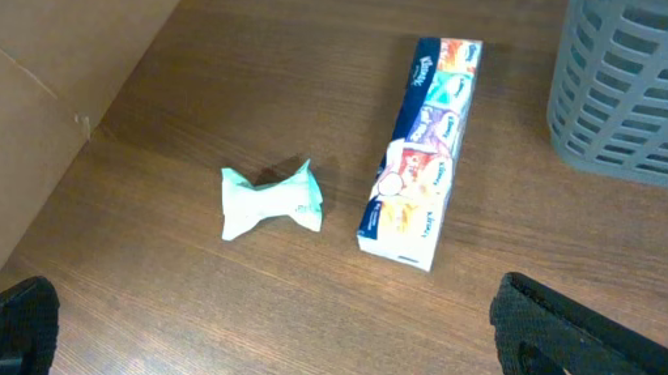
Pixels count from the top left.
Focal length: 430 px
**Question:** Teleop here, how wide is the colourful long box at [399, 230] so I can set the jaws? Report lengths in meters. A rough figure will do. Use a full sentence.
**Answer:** The width of the colourful long box at [399, 230] is 0.07 m.

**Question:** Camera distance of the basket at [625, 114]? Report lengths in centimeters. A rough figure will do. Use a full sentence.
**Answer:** The z-distance from the camera to the basket at [625, 114] is 32 cm.

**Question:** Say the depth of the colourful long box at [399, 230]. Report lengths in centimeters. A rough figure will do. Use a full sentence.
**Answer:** In this image, the depth of the colourful long box at [399, 230] is roughly 41 cm.

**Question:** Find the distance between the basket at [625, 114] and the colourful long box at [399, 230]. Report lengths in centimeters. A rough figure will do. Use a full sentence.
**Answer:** The actual distance between the basket at [625, 114] and the colourful long box at [399, 230] is close to 20 cm.

